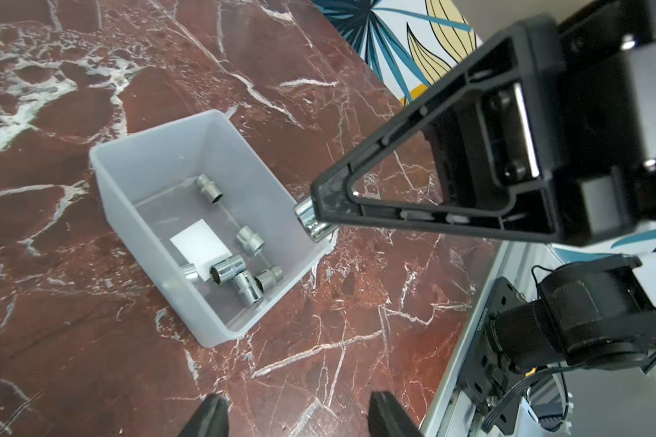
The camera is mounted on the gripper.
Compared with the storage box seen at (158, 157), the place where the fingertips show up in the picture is lower.
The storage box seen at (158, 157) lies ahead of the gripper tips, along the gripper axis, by 183 mm.
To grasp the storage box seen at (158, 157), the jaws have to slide left.
